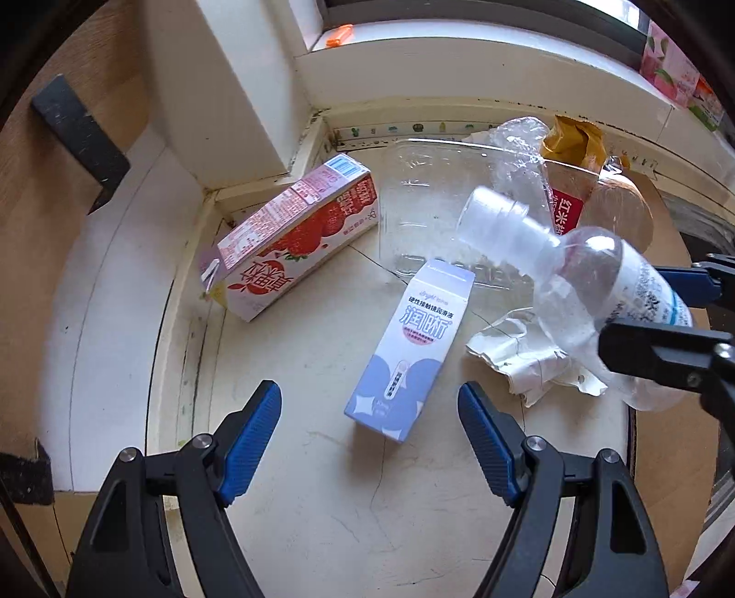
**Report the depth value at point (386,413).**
14.0cm.

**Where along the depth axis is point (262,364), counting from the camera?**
20.0cm.

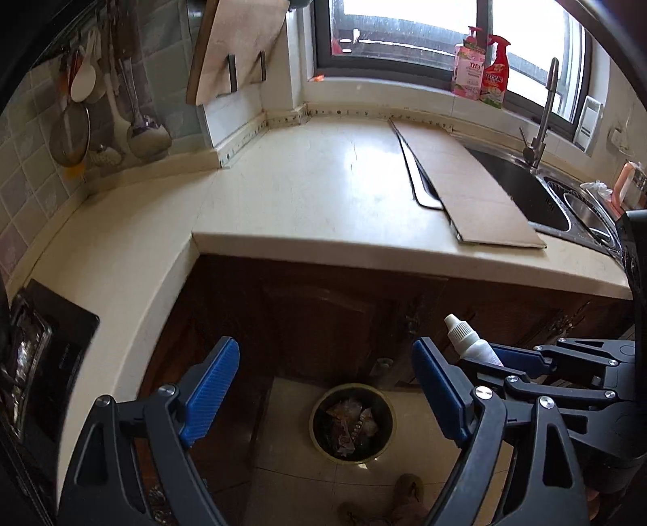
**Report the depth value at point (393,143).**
46.8cm.

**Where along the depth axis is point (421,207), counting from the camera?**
31.3cm.

